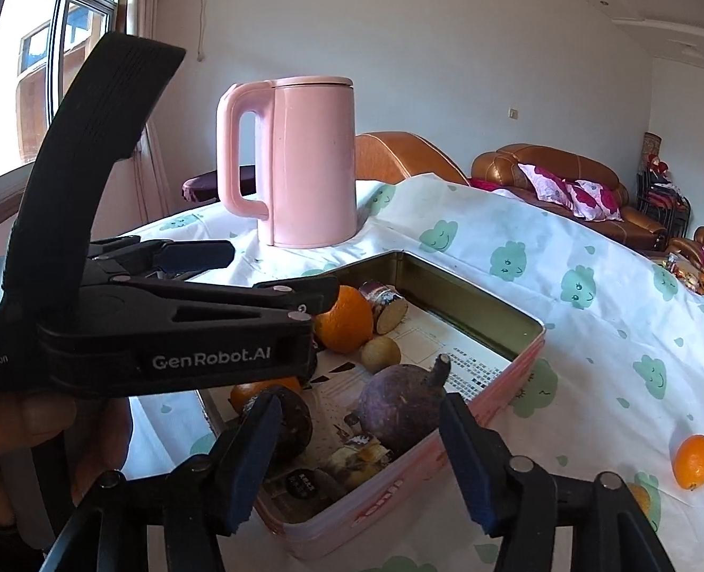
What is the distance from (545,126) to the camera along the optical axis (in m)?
2.417

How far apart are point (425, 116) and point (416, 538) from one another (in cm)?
264.2

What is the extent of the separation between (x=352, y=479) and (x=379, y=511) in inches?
0.78

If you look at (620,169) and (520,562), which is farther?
(620,169)

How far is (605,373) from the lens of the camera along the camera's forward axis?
20.3 cm

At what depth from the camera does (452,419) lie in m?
0.095

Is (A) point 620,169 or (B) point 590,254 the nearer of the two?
(B) point 590,254

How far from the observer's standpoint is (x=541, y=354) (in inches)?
8.90

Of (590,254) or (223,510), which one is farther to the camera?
(590,254)

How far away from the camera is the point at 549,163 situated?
7.602 feet

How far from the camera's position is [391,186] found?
463 mm

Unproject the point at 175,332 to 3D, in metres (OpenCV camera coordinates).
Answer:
(-0.045, 0.011, 0.074)

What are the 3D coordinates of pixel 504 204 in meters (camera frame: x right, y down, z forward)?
(0.204, -0.114, 0.396)

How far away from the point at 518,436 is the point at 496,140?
288.7cm

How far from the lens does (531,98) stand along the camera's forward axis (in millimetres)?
2280

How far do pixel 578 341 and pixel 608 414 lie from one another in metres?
0.084

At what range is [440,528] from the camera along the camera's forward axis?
12.0 centimetres

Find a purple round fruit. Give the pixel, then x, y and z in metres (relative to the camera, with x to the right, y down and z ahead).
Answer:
[399,405], at (0.022, 0.054, 0.140)
